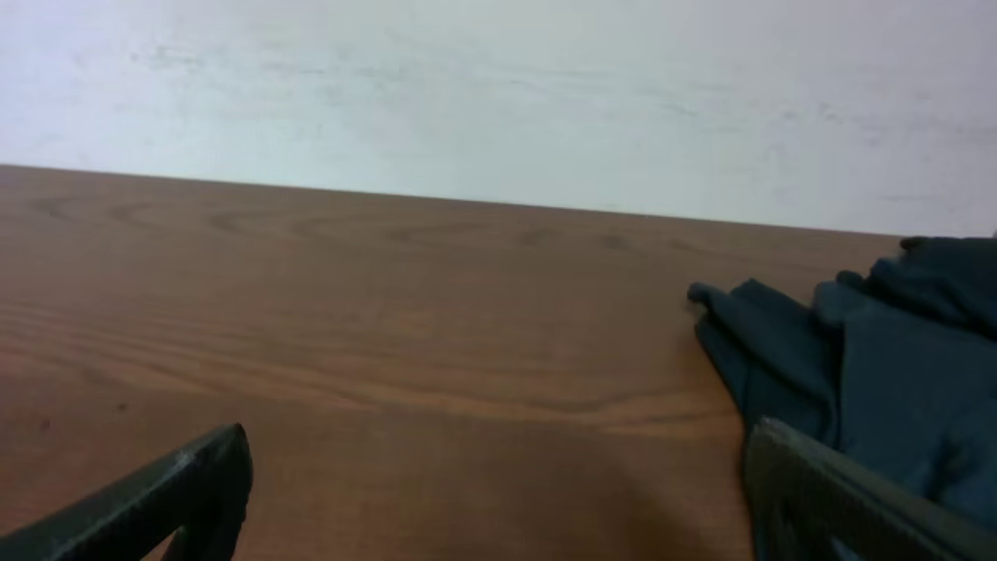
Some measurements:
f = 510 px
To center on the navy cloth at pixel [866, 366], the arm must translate right.
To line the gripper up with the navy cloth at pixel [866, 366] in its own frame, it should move 23.2 cm right and 10.9 cm down.
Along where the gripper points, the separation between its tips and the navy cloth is 19.2 cm.
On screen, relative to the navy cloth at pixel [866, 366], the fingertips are lower.
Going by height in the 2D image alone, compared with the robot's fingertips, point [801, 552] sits lower.
